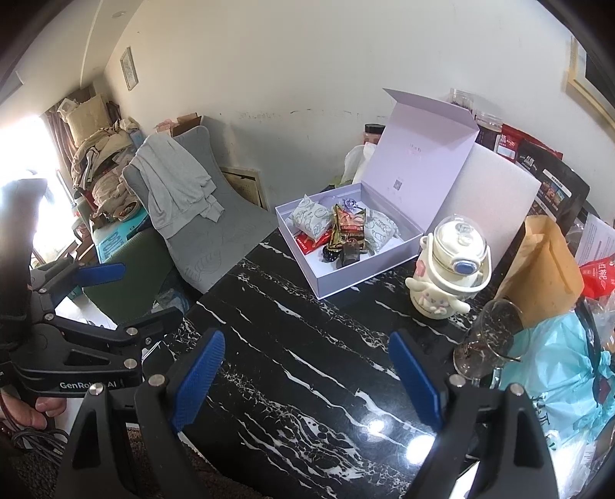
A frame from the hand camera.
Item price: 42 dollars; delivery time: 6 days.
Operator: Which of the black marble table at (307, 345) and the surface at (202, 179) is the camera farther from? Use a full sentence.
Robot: In terms of distance to the camera, between the black marble table at (307, 345) and the surface at (202, 179) the larger belongs to the surface at (202, 179).
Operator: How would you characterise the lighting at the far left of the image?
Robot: Very bright and overexposed
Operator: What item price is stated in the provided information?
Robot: 42 dollars
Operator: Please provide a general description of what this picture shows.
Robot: The picture shows a cluttered room with a dark, white-veined table holding an open lavender box of packets, a cream bottle and assorted bags, with a grey chair behind it and gripper parts in the foreground.
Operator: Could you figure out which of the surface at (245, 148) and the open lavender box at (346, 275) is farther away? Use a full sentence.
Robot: Between the open lavender box at (346, 275) and the surface at (245, 148), the one that lies farther from the camera is the surface at (245, 148).
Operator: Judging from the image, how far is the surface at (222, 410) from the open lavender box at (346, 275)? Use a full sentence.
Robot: The 3D distance between the surface at (222, 410) and the open lavender box at (346, 275) comes to 30.1 cm.
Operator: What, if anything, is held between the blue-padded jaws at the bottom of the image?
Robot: Nothing
